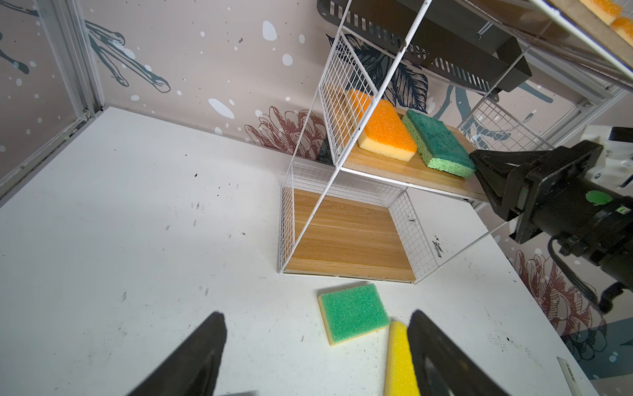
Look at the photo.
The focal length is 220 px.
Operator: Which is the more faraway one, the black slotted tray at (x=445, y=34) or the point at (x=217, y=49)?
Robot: The point at (x=217, y=49) sits farther back.
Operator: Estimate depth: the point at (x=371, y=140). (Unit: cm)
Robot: 25.4 centimetres from the camera.
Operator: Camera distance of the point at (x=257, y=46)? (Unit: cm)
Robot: 48.0 centimetres.
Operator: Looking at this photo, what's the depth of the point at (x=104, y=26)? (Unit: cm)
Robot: I'd say 43.0 centimetres.
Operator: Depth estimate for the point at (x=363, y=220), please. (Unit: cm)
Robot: About 53.8 centimetres from the camera.
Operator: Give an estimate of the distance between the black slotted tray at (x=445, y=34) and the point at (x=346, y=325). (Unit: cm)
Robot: The distance is about 45.7 centimetres.
